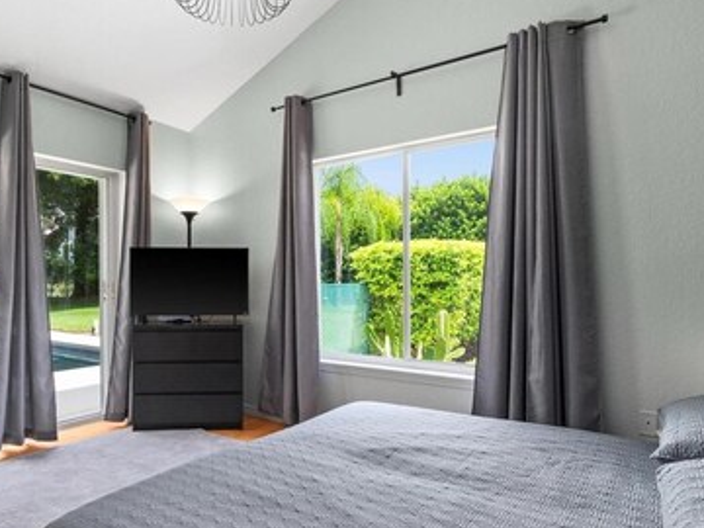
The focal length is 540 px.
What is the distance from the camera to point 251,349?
4.33 meters

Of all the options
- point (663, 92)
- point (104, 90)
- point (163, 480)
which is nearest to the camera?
point (163, 480)

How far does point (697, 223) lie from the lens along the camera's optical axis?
288cm

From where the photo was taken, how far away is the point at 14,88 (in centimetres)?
315

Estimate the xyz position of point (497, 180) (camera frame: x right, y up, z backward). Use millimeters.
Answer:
(766, 454, -3213)

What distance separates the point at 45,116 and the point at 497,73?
9.64 ft

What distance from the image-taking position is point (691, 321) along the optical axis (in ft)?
9.47

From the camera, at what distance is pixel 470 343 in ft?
11.7

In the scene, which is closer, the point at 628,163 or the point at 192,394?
the point at 628,163

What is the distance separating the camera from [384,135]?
375 centimetres

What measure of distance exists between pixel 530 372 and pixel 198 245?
9.18 ft

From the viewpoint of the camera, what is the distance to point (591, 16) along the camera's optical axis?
314cm

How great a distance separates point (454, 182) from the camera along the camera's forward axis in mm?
3669

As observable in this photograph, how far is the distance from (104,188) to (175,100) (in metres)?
0.90

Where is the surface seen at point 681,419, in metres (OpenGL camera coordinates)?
(1.05, -0.51, -2.00)

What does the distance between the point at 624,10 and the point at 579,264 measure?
1.29 meters

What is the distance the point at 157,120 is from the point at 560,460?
12.5ft

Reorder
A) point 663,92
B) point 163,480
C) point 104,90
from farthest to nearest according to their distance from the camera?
point 104,90, point 663,92, point 163,480

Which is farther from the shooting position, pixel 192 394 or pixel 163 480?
pixel 192 394

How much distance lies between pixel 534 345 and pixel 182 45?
292cm

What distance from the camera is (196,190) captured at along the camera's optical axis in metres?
4.61

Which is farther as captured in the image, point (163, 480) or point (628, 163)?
point (628, 163)

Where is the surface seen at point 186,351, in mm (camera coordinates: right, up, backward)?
(-1211, -634, -3774)
